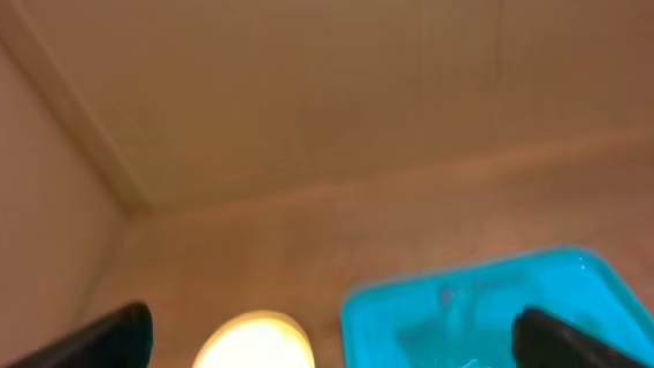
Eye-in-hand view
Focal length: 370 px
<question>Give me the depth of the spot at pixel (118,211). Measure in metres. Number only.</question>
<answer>0.889</answer>
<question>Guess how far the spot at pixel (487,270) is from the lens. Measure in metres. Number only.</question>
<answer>0.595</answer>
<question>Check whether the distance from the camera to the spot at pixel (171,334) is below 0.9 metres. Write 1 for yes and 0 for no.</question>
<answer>1</answer>
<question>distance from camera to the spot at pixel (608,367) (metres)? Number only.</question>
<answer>0.063</answer>
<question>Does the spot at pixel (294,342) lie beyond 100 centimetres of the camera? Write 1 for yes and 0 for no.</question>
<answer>0</answer>
